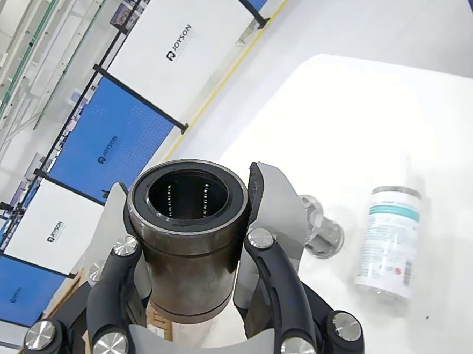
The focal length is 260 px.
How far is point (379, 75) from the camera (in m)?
0.33
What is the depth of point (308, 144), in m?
0.38
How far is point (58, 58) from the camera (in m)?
4.25
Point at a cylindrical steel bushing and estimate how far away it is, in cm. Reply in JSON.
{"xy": [188, 235], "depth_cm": 8.9}
